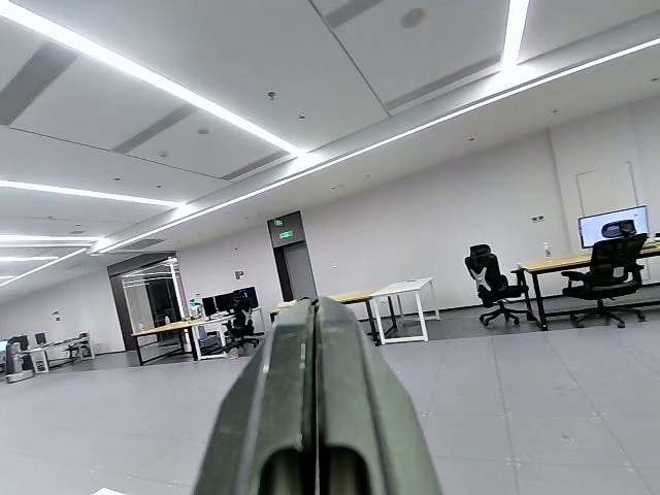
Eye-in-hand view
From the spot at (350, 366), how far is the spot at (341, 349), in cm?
0.4cm

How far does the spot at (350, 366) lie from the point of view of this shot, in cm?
6.3cm

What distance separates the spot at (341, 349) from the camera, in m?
0.066m

